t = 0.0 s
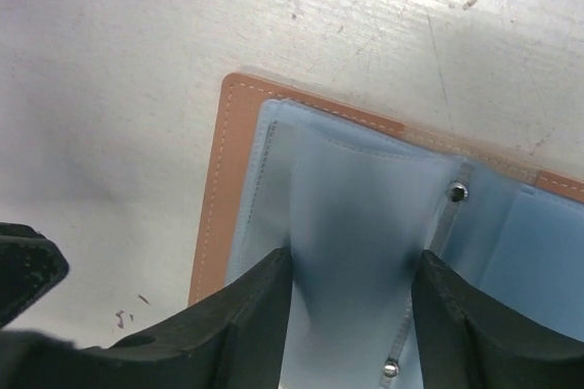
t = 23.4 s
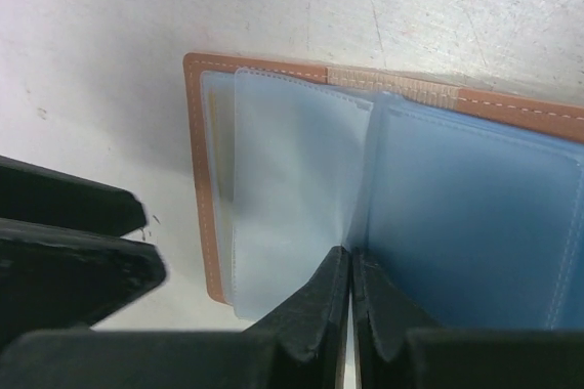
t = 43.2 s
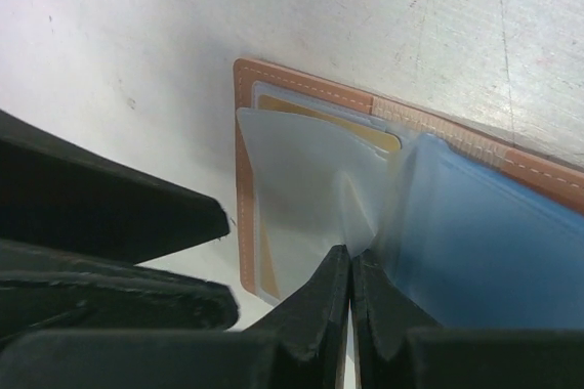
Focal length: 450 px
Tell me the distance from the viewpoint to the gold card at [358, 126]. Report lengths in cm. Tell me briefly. Its depth is about 13.3 cm.
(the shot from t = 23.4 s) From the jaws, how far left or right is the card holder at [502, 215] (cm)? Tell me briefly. Something like 4.0 cm right.
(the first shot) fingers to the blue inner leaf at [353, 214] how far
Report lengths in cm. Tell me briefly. roughly 2.0 cm
